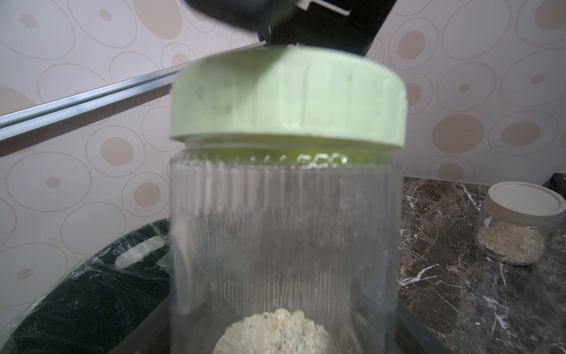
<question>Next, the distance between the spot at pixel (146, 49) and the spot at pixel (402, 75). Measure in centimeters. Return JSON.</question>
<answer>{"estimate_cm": 64.1}</answer>
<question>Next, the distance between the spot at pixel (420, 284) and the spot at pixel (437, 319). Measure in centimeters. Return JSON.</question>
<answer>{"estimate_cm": 5.5}</answer>
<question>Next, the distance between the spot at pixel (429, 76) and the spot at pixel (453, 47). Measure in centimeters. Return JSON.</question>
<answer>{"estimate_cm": 6.6}</answer>
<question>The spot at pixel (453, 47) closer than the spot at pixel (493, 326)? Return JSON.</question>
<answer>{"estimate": false}</answer>
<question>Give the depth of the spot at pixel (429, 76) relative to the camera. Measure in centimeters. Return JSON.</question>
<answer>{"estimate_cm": 50.3}</answer>
